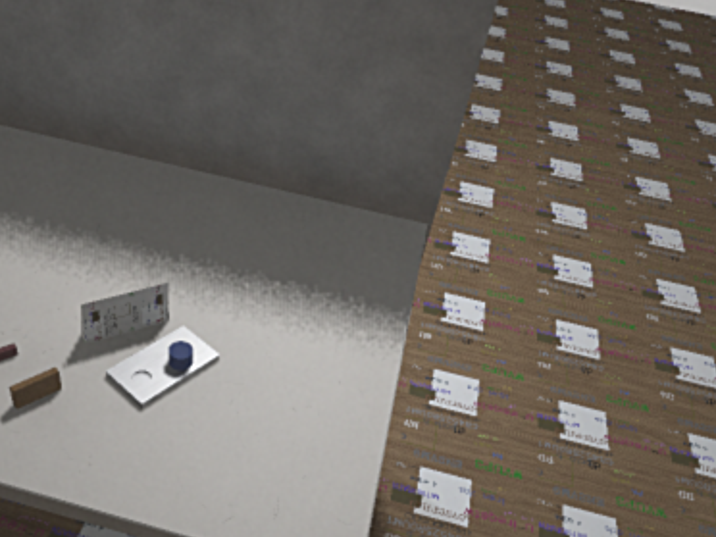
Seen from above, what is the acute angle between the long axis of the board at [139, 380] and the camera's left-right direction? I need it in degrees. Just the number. 51
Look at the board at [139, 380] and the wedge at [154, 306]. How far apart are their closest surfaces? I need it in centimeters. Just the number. 2.7
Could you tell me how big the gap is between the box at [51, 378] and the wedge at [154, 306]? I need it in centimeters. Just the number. 7.4
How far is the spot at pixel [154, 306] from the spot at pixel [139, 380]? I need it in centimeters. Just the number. 11.0
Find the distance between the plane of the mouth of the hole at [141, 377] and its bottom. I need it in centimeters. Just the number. 0.3
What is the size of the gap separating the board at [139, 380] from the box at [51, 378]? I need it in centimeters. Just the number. 5.4
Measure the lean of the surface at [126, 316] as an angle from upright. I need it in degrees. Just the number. 0
